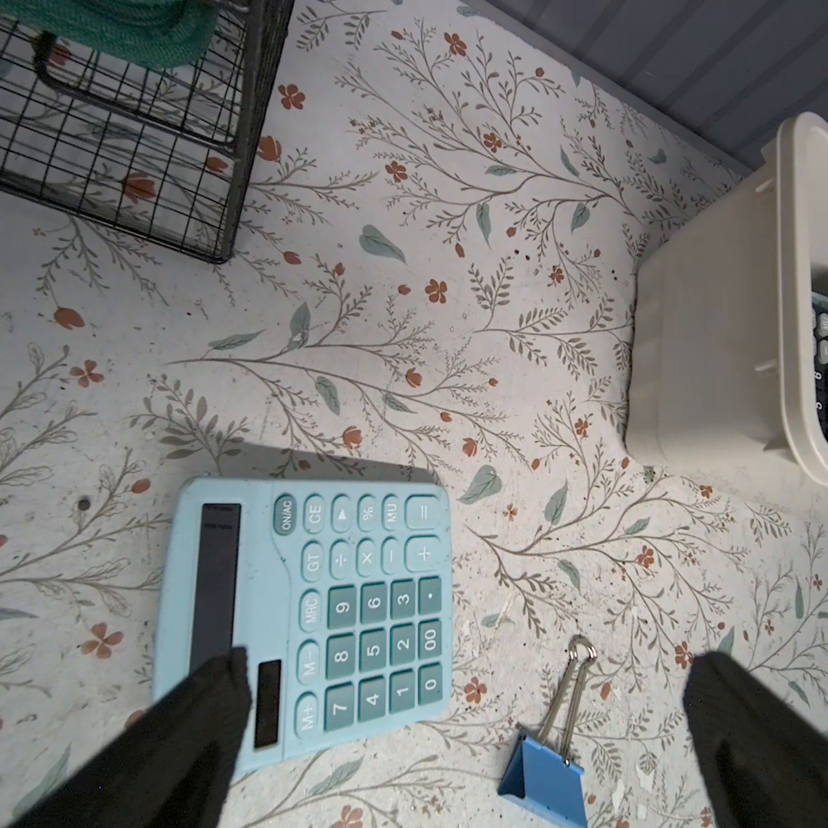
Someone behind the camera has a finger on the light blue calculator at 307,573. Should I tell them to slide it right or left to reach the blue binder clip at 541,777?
Right

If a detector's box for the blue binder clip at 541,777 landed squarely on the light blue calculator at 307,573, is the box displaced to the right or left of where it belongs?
Left

